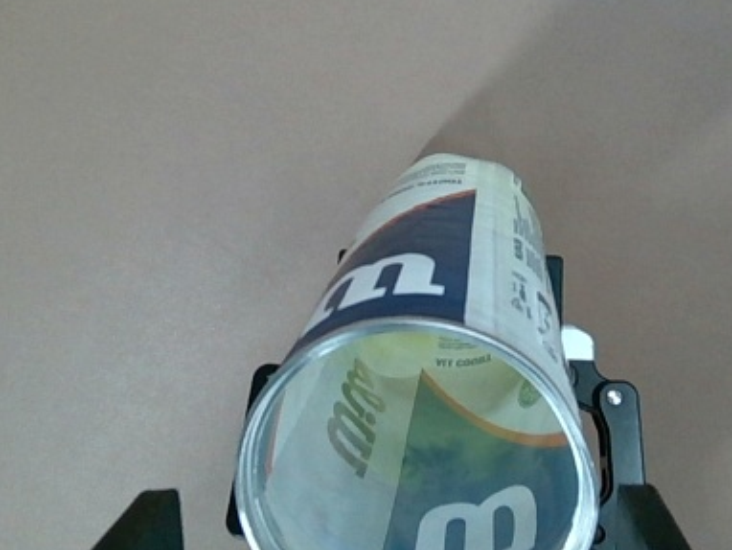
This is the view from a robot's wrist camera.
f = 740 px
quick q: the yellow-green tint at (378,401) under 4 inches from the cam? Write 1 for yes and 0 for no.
0
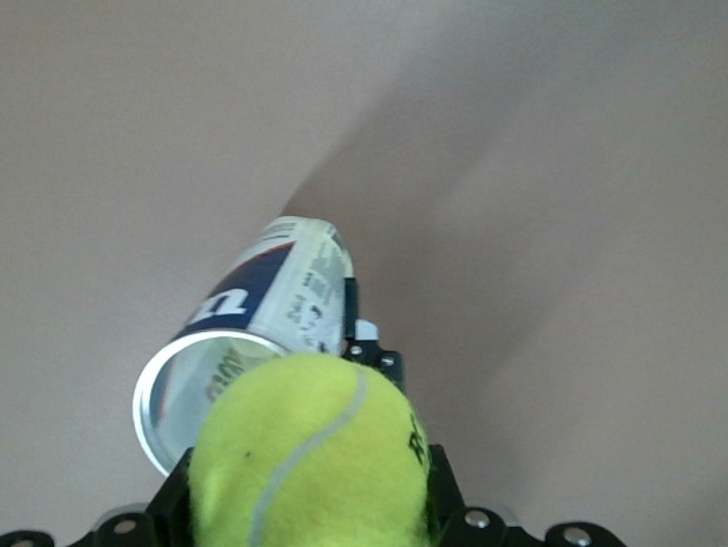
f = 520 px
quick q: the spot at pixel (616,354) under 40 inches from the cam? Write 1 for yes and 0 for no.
1
